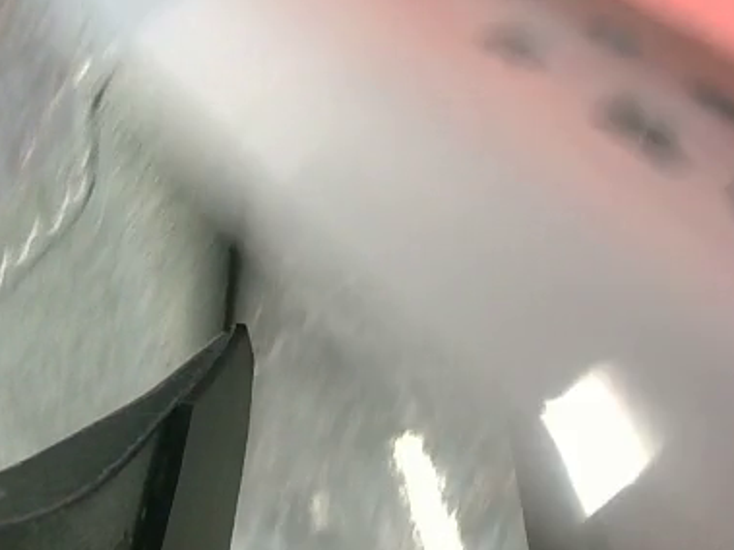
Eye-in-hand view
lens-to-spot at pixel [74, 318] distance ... 25.7 cm
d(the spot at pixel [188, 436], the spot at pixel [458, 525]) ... 8.7 cm
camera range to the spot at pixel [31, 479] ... 8.2 cm
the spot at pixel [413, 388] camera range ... 17.3 cm
